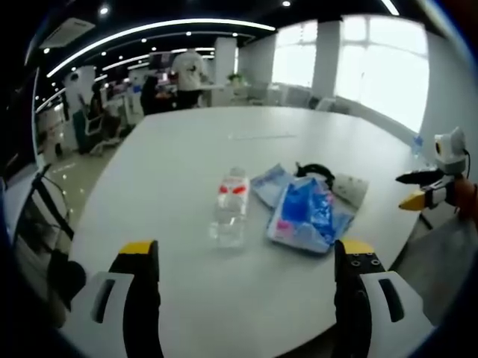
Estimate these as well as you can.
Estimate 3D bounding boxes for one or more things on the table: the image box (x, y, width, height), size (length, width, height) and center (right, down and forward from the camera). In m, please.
- blue plastic package: [267, 178, 86, 75]; [0.147, 0.136, 0.060]; [0.133, 0.063, 0.238] m

